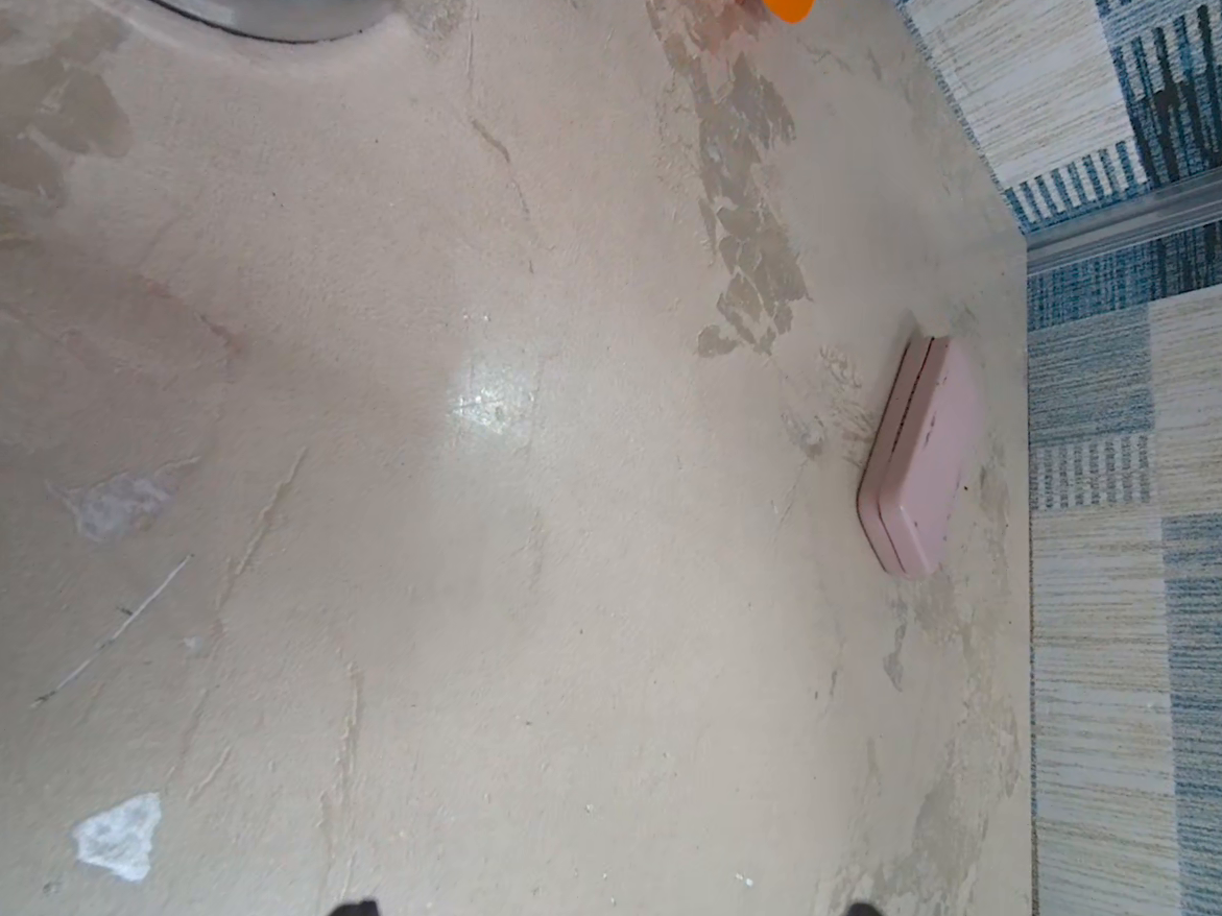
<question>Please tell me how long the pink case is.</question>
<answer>approximately 0.16 metres</answer>
